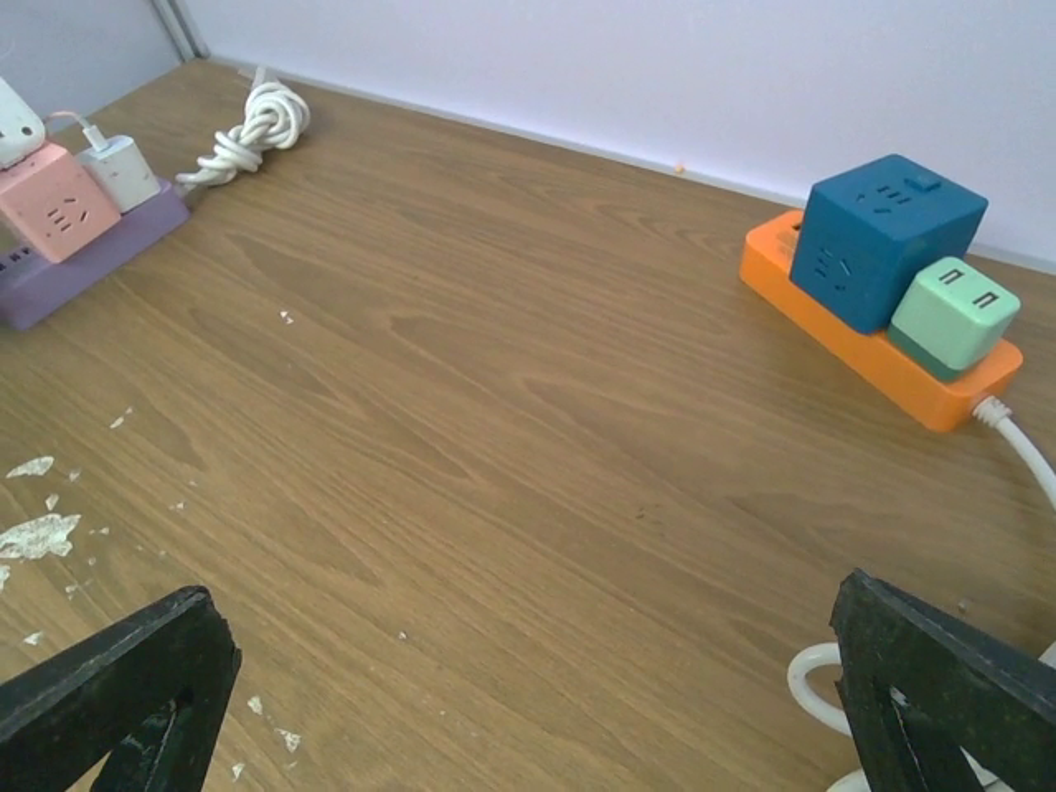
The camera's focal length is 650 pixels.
> would the cube near <885, 218> be more than 4 cm across
Yep.
> Of the white plug near <27, 127> and the cube near <885, 218>, which one is farther from the camera? Use a full sentence.
Between the cube near <885, 218> and the white plug near <27, 127>, the more distant from the lens is the white plug.
